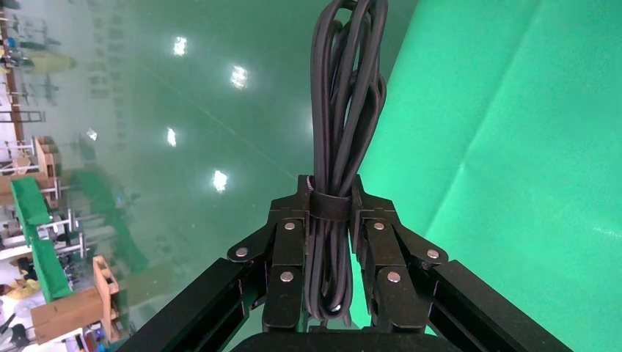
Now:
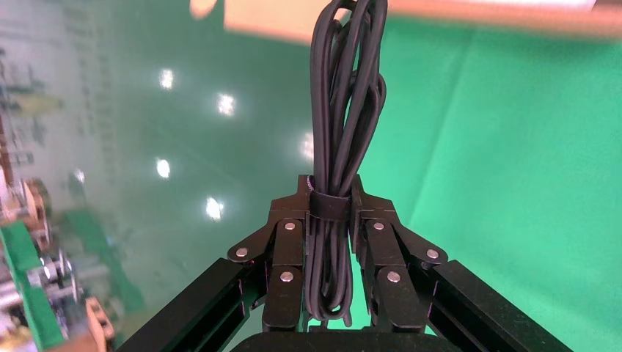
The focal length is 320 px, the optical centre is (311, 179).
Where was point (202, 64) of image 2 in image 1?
[227, 25]
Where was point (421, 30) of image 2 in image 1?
out of view
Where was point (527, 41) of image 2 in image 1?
out of view
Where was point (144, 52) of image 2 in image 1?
[164, 15]
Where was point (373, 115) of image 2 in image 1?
on the gripper
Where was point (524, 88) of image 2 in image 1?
out of view
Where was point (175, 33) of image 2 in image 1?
out of view
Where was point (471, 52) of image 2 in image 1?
out of view
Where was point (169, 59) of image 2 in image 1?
[192, 21]
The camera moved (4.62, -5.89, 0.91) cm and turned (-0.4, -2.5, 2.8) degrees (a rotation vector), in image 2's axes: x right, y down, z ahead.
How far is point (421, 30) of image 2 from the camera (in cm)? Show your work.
Same point in image 1: out of view, so can't triangulate
Depth: about 27.8 cm
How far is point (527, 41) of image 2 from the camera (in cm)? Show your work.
Same point in image 1: out of view, so can't triangulate
Depth: about 23.6 cm
